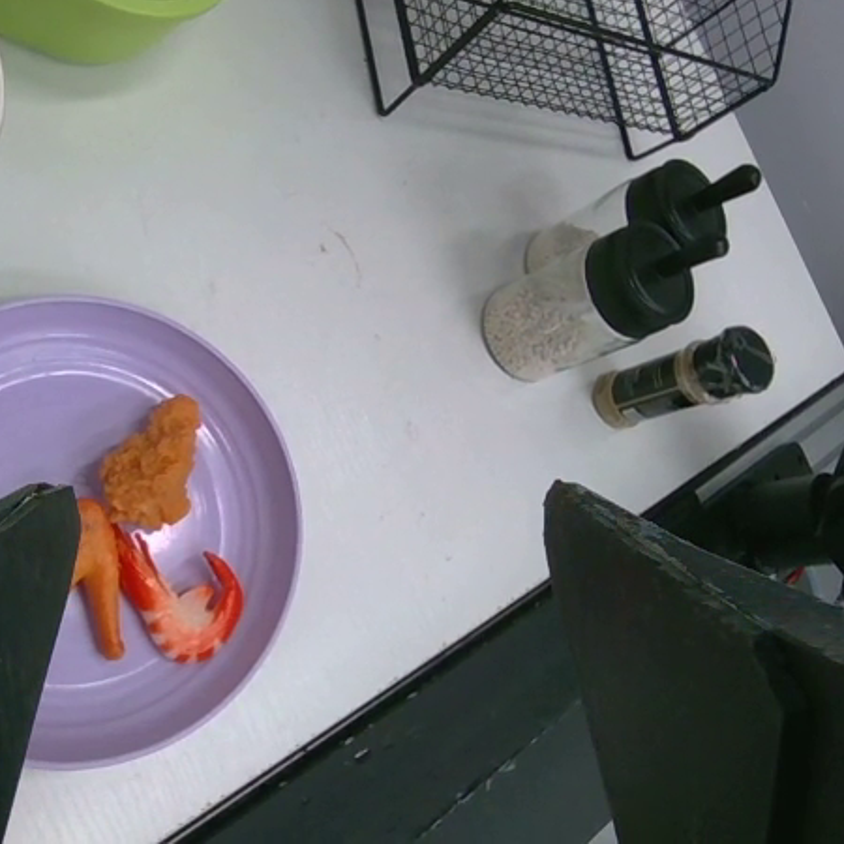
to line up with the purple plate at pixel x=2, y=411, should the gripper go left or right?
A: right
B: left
B
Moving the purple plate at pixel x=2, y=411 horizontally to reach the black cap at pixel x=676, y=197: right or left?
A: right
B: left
A
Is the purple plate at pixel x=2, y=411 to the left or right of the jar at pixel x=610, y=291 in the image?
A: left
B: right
A
